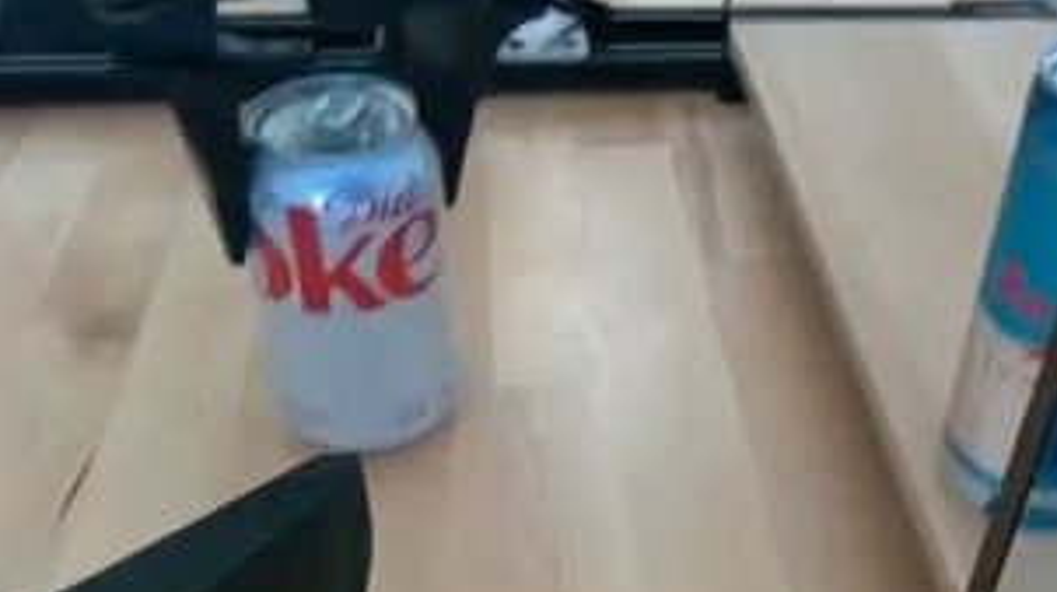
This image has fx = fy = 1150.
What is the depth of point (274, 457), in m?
0.41
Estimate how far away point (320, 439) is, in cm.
40.9
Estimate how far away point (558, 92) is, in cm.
64.1
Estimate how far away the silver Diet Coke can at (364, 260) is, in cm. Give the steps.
Real span: about 6.0 cm
Opposite edges: (250, 266), (442, 257)
Span in pixels = sqrt((442 - 250)^2 + (266 - 257)^2) = 192 px
Distance = focal length * real span / span in pixels = 1150 * 6.0 / 192 = 35.9 cm
